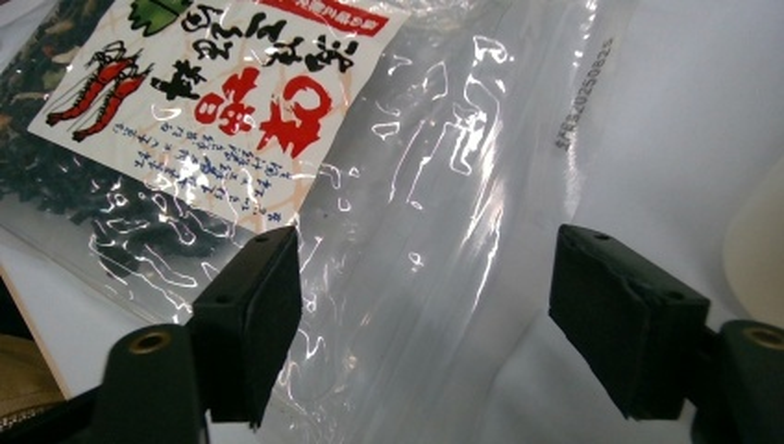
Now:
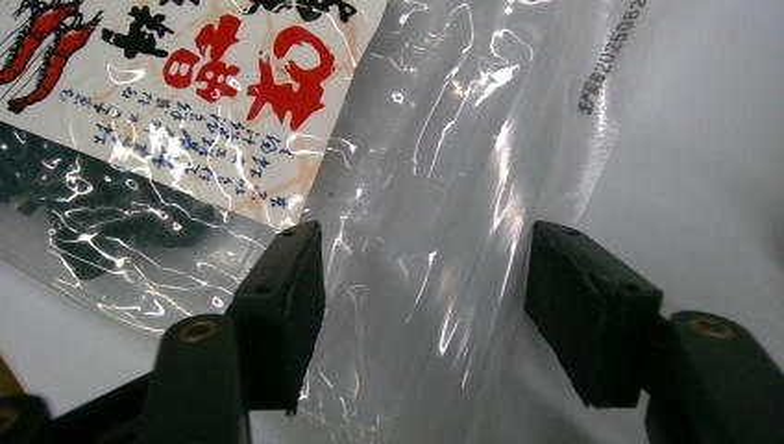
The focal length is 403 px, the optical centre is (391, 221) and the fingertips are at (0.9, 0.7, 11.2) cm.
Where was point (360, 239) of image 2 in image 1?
[343, 253]
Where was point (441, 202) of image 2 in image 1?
[416, 225]
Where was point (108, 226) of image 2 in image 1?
[136, 234]
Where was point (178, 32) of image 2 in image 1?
[210, 80]
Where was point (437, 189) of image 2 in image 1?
[413, 213]
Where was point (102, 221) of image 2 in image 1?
[132, 229]
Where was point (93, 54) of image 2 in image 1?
[142, 97]
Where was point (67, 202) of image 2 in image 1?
[107, 213]
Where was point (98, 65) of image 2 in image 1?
[145, 105]
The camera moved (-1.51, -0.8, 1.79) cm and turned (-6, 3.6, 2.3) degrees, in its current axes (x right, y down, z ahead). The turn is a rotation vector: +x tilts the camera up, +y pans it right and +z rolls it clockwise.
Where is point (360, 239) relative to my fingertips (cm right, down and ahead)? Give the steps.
Match in image 1: (343, 253)
Lens distortion: small
Without the rotation = (343, 253) rotated by (6, -3.6, -2.3) degrees = (318, 213)
Parallax in x = 318 − 360 = -42 px
Pixels from centre = 318 − 391 = -73 px
Depth = (focal length × move right − pixels from centre × move ahead) ÷ parallax = (403 × (-1.51) − (-73) × 1.79) ÷ (-42) = (-608.53 − (-130.67)) ÷ (-42) = -477.86 ÷ (-42) = 11.4 cm
Right of the camera = (x − centre x) × depth ÷ focal length = (360 − 391) × 11.4 ÷ 403 = -0.9 cm
Down from the camera = (y − centre y) × depth ÷ focal length = (239 − 221) × 11.4 ÷ 403 = 0.5 cm
From the fingertips = (right, down, depth) − fingertips = (-0.9, 0.5, 11.4) − (0.9, 0.7, 11.2) = (-1.8, -0.2, 0.2) cm
If I closed now, would that point be between the fingertips? yes
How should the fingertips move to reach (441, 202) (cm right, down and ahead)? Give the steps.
Match in image 1: (416, 225)
Lens distortion: small
Without the rotation = (416, 225) rotated by (6, -3.6, -2.3) degrees = (390, 182)
Parallax in x = 390 − 441 = -51 px
Pixels from centre = 390 − 391 = -1 px
Depth = (focal length × move right − pixels from centre × move ahead) ÷ parallax = (403 × (-1.51) − (-1) × 1.79) ÷ (-51) = (-608.53 − (-1.79)) ÷ (-51) = -606.74 ÷ (-51) = 11.9 cm
Right of the camera = (x − centre x) × depth ÷ focal length = (441 − 391) × 11.9 ÷ 403 = 1.5 cm
Down from the camera = (y − centre y) × depth ÷ focal length = (202 − 221) × 11.9 ÷ 403 = -0.6 cm
From the fingertips = (right, down, depth) − fingertips = (1.5, -0.6, 11.9) − (0.9, 0.7, 11.2) = (0.6, -1.3, 0.7) cm
If I closed now, would that point be between the fingertips? maybe
